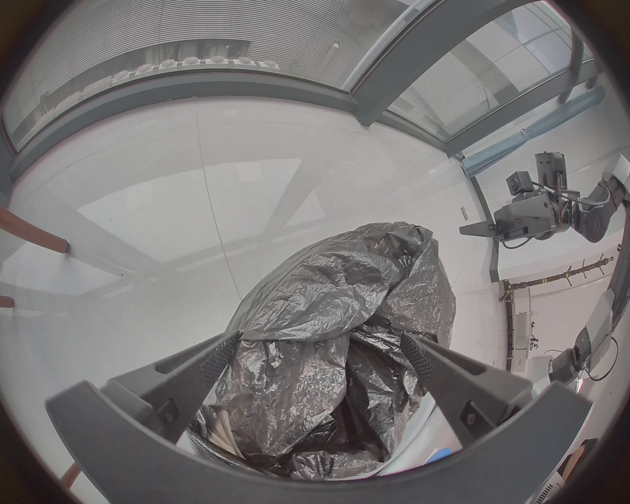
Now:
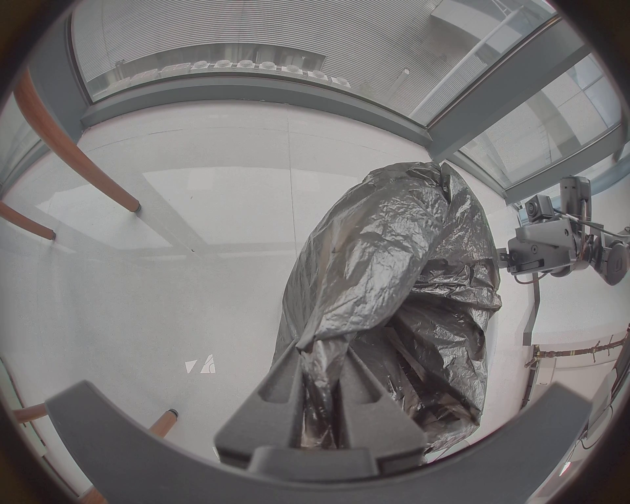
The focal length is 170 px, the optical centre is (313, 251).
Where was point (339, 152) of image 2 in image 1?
[255, 135]
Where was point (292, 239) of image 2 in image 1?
[218, 239]
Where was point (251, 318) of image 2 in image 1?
[198, 332]
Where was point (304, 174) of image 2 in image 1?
[219, 168]
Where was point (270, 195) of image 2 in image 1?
[186, 200]
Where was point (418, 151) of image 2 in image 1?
[344, 117]
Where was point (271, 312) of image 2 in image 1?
[216, 320]
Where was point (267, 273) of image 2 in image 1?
[201, 281]
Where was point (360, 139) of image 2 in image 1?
[278, 117]
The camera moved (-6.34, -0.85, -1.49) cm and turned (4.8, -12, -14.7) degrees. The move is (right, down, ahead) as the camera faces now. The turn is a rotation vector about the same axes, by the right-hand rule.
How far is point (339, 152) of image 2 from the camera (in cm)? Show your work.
In image 1: (255, 135)
Lens distortion: too large to triangulate
Estimated depth ≈ 44.1 cm
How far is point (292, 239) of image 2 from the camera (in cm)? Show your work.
In image 1: (218, 239)
Lens distortion: too large to triangulate
Estimated depth ≈ 34.3 cm
